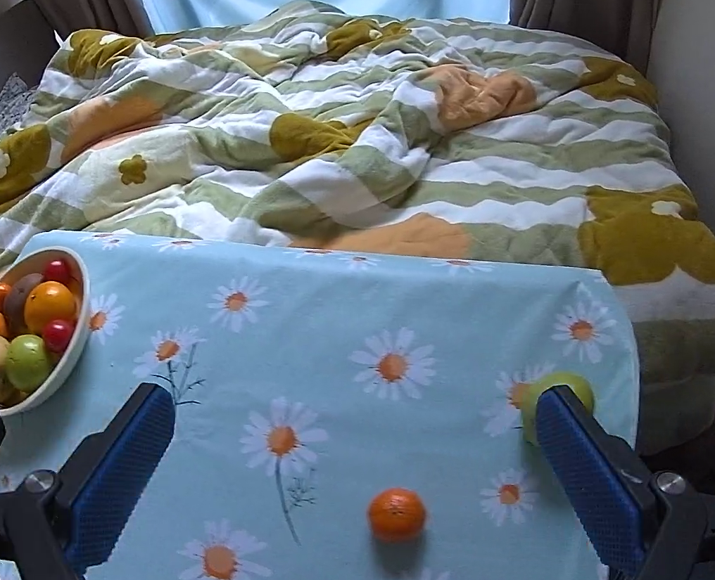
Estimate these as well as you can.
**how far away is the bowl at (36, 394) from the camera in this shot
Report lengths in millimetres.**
292

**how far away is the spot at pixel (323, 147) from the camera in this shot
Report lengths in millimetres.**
706

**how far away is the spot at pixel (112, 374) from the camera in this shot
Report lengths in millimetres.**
338

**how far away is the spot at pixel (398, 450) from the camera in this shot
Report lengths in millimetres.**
282

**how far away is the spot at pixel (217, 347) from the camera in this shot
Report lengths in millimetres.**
345

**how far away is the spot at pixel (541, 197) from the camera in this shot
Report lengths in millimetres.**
597

